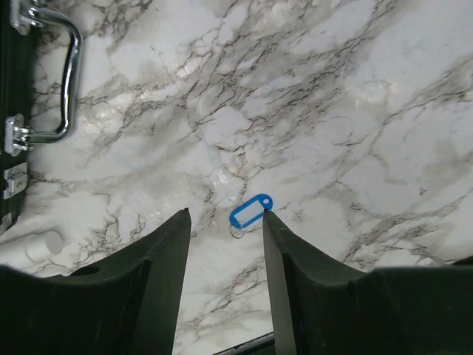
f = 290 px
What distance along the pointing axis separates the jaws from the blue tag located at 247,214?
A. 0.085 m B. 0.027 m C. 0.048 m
A. 0.085 m
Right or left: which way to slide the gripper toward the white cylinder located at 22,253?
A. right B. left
B. left
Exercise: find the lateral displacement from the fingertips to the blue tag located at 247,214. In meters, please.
0.015 m right
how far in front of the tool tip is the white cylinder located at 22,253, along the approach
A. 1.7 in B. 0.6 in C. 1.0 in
A. 1.7 in
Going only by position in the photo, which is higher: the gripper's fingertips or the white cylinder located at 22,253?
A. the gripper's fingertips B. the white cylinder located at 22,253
A. the gripper's fingertips
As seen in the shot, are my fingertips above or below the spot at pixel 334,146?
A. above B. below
B. below
